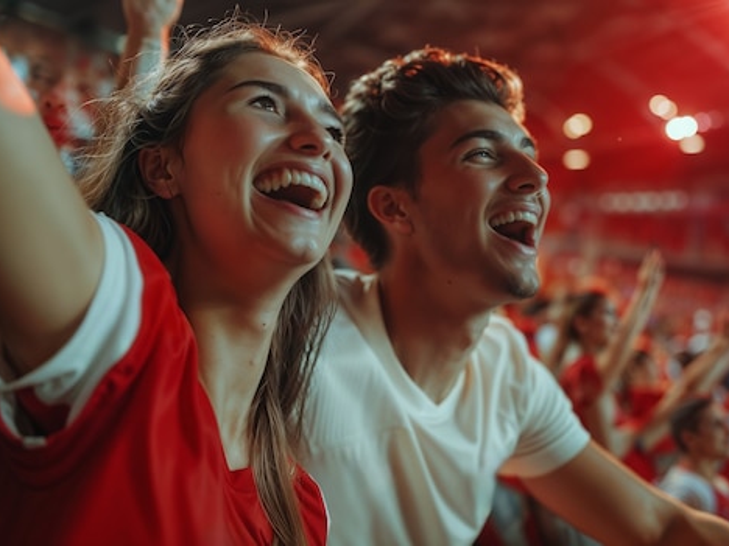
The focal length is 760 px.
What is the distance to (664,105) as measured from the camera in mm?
13448

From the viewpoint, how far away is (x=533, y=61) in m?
9.40

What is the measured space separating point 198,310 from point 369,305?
70 centimetres

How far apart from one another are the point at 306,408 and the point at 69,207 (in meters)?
0.94

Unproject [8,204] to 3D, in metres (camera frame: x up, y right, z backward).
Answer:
(0.07, -0.35, -0.76)

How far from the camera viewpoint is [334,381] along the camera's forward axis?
5.60 ft

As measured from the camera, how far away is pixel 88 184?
1.33 meters

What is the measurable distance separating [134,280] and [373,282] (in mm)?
1133

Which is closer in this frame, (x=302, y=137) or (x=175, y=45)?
(x=302, y=137)

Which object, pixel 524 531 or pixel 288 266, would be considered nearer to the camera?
pixel 288 266

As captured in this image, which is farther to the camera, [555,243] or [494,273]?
[555,243]

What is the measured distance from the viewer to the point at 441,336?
1857 mm

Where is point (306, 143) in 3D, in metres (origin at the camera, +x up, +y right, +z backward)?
(0.21, -0.09, -1.24)

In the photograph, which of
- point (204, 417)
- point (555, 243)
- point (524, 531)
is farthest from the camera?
point (555, 243)

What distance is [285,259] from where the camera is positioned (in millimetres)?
1182

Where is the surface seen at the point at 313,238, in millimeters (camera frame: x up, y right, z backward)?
(54, -80, -1202)

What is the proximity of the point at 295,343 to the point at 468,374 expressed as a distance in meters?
0.60

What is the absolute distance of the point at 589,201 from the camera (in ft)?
61.1

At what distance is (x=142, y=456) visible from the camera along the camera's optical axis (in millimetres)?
920

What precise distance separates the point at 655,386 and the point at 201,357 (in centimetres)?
441

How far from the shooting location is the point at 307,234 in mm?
1190

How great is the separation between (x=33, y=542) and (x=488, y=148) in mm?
1322

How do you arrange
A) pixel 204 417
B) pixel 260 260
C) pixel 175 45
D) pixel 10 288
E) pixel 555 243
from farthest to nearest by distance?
pixel 555 243
pixel 175 45
pixel 260 260
pixel 204 417
pixel 10 288
